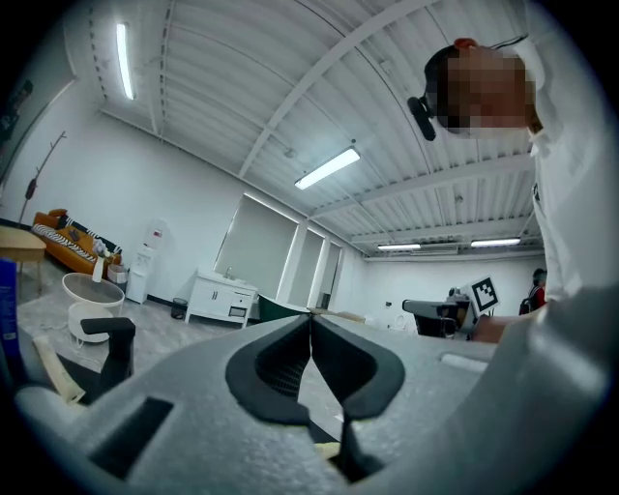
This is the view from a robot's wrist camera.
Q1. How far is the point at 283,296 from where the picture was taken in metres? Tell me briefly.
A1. Maybe 3.37 m.

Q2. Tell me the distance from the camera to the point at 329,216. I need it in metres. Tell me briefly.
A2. Estimated at 3.84 m.

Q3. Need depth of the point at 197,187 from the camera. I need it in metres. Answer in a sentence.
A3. The point at 197,187 sits about 2.30 m away.

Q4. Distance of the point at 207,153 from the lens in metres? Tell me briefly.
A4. 2.19 m.

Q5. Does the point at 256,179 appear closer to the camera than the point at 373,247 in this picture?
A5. Yes

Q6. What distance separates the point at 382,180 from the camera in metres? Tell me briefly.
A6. 2.16 m.

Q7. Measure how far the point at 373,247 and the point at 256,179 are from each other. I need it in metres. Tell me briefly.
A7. Around 4.13 m.

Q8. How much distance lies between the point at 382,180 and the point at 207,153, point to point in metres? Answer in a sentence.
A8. I'd say 3.23 m.

